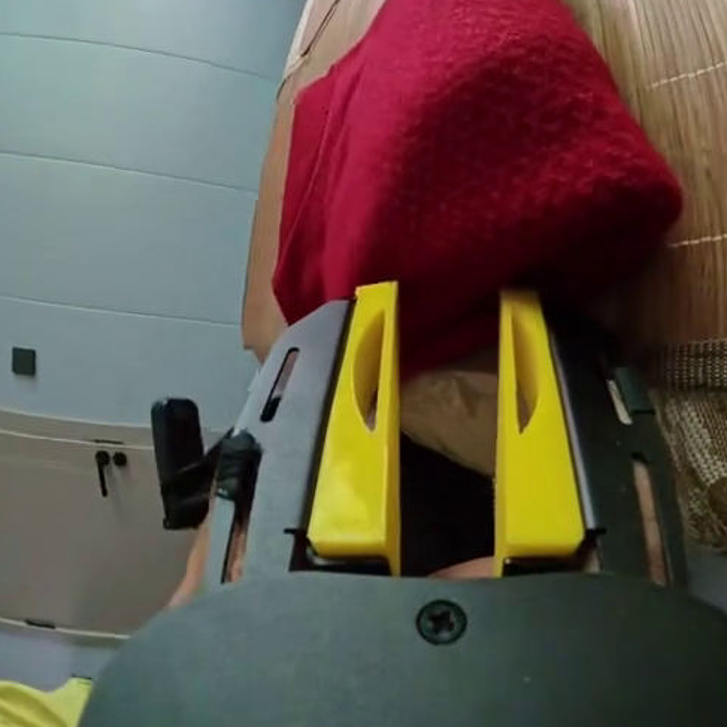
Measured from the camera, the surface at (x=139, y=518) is 177.1 cm away.
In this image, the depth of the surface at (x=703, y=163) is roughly 11.1 cm.
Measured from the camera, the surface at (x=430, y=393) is 30.2 cm away.
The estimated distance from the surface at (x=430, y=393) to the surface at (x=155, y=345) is 178.7 cm.
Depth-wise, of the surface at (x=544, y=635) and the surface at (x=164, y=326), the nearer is the surface at (x=544, y=635).
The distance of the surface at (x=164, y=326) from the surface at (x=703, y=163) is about 197.4 cm.
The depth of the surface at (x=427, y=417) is 31.5 cm.
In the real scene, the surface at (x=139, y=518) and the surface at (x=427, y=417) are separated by 195.4 cm, point to point.
